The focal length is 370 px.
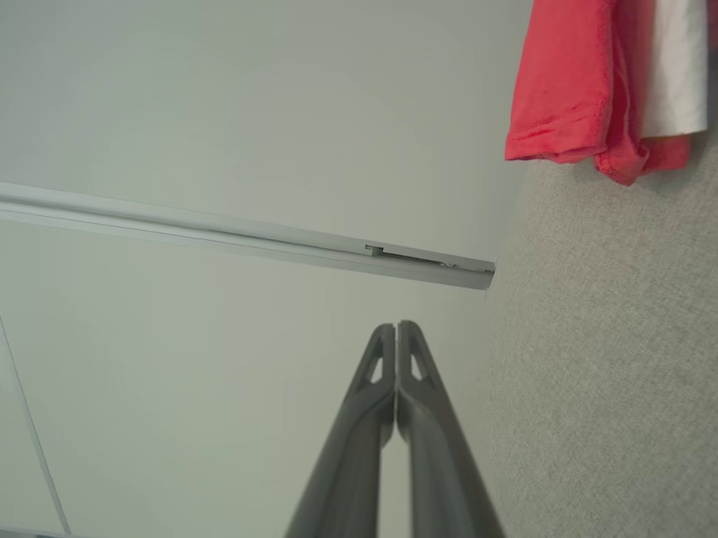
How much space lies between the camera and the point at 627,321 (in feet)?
0.590

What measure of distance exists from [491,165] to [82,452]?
1.130 m

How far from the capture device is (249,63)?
615 millimetres

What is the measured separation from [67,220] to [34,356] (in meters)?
0.332

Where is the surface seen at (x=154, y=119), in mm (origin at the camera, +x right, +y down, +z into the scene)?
(-336, -247, 653)

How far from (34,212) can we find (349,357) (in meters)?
0.640

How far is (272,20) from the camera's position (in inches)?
23.29

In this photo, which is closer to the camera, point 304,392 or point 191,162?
point 191,162

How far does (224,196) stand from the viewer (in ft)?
2.260

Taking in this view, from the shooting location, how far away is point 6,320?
780 millimetres

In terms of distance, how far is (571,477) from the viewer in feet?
0.635

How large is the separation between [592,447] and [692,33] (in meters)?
0.198

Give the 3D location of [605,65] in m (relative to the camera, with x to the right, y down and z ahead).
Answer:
(0.104, -0.087, 0.152)

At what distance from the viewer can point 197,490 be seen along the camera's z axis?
3.034ft

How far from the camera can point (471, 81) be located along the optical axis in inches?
23.25

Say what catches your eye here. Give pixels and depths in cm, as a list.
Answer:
- garment (585, 81): 16.4 cm

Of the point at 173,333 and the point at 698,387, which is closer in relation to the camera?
the point at 698,387

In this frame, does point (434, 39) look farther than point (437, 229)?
No
